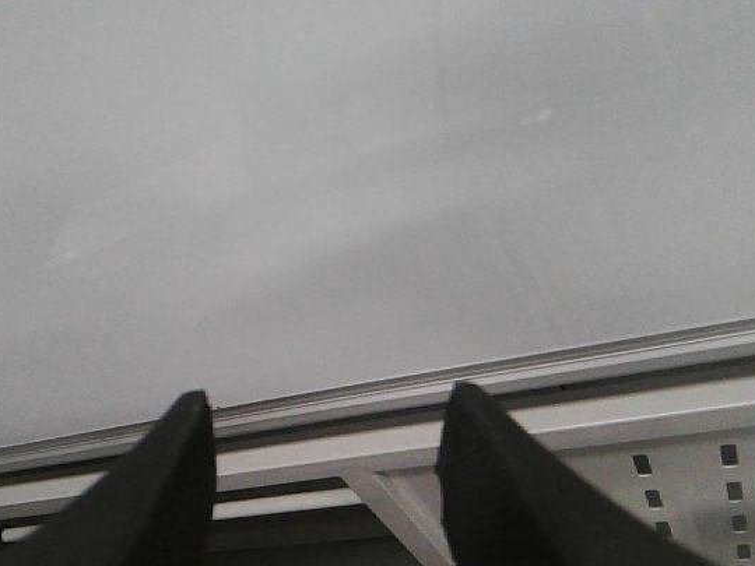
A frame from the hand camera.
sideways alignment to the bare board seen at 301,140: Left 9 millimetres
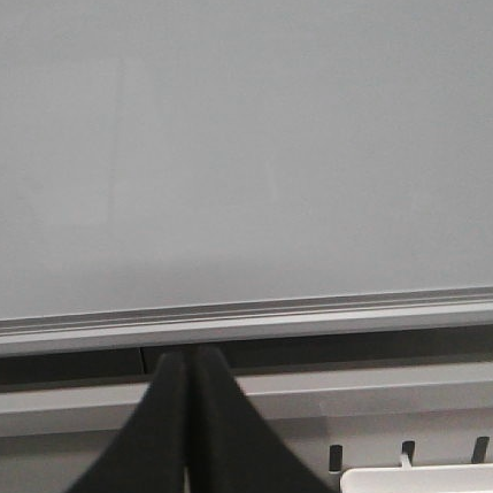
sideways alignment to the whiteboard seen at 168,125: Left 10 millimetres
